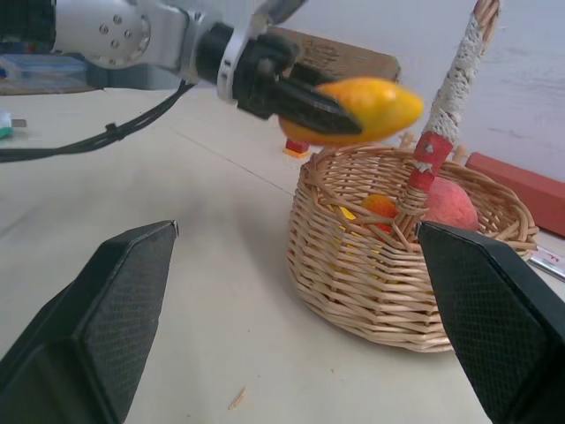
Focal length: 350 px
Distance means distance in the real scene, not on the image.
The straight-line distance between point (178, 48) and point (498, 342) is 0.263 m.
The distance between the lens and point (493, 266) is 0.069 m.
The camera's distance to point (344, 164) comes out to 0.360 m.
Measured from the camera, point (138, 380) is 0.074 m away.
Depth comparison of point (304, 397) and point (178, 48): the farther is point (178, 48).
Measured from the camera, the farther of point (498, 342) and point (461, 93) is point (461, 93).
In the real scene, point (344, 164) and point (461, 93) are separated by 0.182 m, point to point.
